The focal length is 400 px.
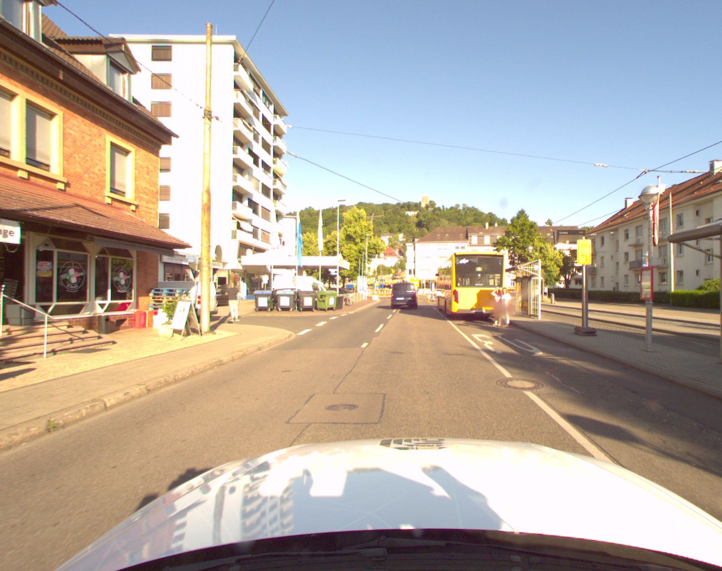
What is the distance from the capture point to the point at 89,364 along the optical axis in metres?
8.56

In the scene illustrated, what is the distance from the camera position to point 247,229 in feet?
135

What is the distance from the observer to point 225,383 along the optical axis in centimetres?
713

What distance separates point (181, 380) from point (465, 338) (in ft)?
25.7

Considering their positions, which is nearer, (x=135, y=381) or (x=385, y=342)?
(x=135, y=381)

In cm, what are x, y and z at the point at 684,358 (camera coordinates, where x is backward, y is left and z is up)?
(-724, -652, -145)

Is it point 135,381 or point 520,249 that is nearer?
point 135,381

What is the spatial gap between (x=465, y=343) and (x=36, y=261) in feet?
39.2

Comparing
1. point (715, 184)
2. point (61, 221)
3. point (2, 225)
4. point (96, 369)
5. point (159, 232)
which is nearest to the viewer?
point (96, 369)

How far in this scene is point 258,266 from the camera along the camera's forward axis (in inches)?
1762

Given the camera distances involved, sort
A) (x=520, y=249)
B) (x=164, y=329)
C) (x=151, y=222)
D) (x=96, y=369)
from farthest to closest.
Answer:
(x=520, y=249), (x=151, y=222), (x=164, y=329), (x=96, y=369)

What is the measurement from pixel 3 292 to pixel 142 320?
5548mm

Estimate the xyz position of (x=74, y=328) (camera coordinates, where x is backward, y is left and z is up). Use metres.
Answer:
(-11.47, 7.47, -1.13)

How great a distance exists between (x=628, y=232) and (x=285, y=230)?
146 ft

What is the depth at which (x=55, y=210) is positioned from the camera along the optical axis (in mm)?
11278

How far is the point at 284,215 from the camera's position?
53756mm

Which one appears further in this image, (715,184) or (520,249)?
(520,249)

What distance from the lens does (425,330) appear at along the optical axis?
1471 centimetres

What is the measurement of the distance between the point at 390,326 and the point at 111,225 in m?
9.90

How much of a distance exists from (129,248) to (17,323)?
394 cm

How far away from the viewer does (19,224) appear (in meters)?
9.88

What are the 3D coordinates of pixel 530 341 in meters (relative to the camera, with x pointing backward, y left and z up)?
(-11.14, -5.02, -1.63)

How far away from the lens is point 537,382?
6.20 meters
